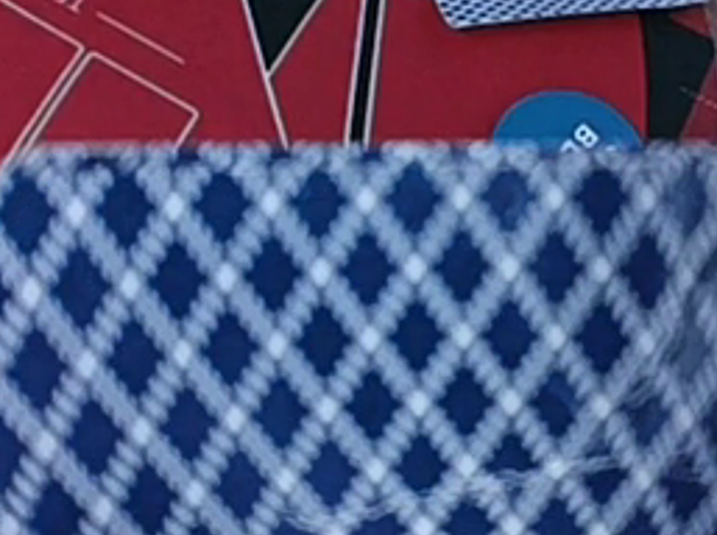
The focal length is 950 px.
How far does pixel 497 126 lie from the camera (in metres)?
0.258

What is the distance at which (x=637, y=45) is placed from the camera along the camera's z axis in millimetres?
270

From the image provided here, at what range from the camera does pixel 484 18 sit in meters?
0.262

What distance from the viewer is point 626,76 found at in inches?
10.52

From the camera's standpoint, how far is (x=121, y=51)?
0.247 metres

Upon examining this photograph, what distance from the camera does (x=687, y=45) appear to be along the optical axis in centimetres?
27.2

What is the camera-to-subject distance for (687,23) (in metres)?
0.274

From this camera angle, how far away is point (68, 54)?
24.5cm

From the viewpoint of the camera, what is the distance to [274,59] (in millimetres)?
253
